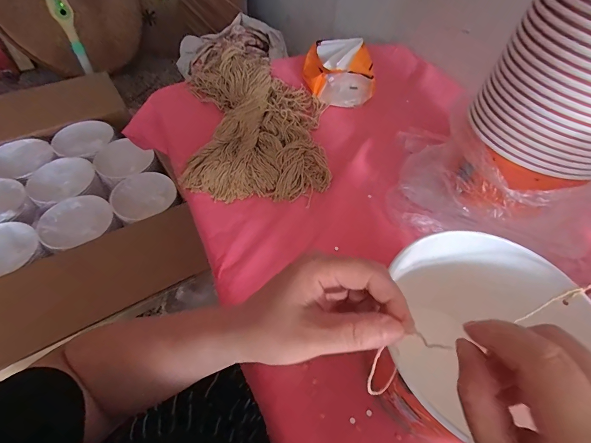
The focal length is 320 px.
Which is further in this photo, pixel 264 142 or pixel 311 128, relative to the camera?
pixel 311 128

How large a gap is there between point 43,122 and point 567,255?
1.509 metres

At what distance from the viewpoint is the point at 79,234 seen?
808 mm

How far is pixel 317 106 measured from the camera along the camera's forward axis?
0.596 m

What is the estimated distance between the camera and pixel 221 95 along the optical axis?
22.66 inches

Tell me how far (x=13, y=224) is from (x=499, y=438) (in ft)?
3.260

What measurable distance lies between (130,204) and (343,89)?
64.7cm

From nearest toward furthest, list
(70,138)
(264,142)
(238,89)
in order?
(264,142)
(238,89)
(70,138)

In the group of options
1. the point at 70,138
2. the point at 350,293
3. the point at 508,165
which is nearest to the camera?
the point at 350,293

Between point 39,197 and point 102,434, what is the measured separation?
2.677 ft

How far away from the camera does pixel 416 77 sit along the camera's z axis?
2.247 feet

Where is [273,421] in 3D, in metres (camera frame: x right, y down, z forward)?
(-0.021, 0.192, 0.306)

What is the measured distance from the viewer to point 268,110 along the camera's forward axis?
0.525 metres

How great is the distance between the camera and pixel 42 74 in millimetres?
2083

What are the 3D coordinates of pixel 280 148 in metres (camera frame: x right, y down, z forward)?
(-0.022, -0.109, 0.475)

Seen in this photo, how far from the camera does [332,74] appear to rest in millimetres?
588

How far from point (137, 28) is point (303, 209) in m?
2.094

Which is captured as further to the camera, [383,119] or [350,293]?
[383,119]

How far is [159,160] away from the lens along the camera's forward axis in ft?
3.014

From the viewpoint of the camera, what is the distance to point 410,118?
0.575 m

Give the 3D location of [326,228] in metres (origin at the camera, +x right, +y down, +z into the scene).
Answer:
(0.043, 0.009, 0.439)

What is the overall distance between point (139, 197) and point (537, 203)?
889 millimetres

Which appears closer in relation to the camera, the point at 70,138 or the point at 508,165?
the point at 508,165
